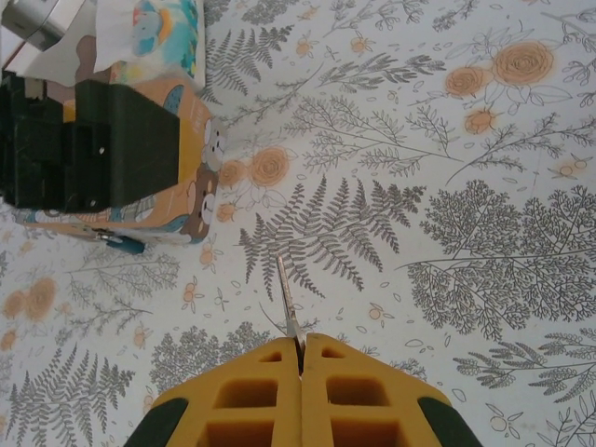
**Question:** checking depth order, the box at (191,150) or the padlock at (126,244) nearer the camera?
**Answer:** The box, I think.

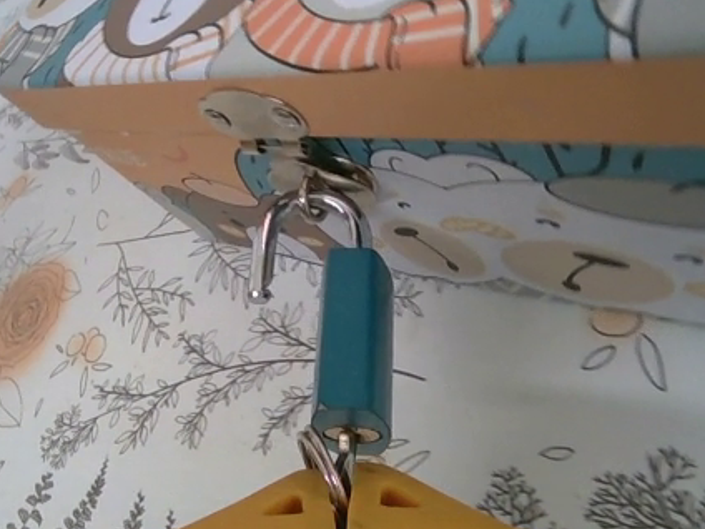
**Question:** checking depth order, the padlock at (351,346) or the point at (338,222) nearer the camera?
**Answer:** The padlock at (351,346), I think.

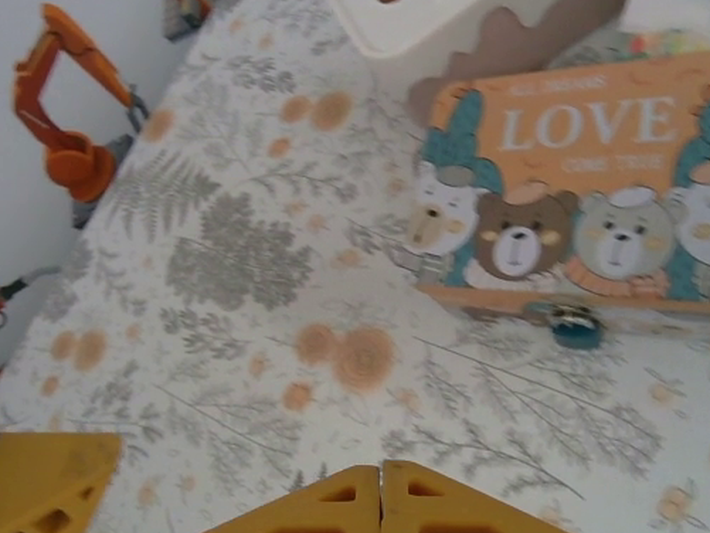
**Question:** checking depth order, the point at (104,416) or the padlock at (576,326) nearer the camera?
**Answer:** The padlock at (576,326), I think.

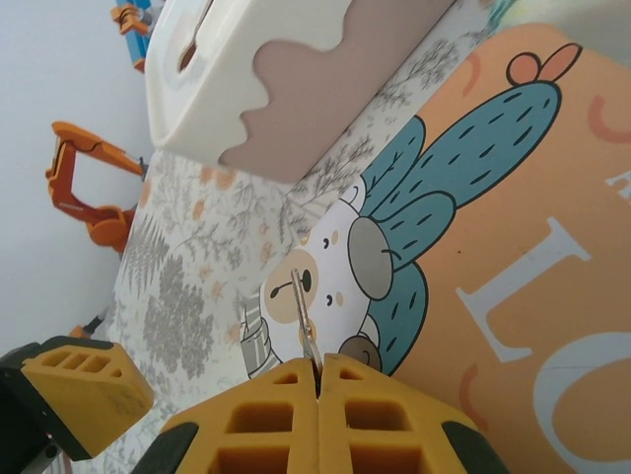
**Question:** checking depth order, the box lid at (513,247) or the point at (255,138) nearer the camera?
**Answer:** The box lid at (513,247), I think.

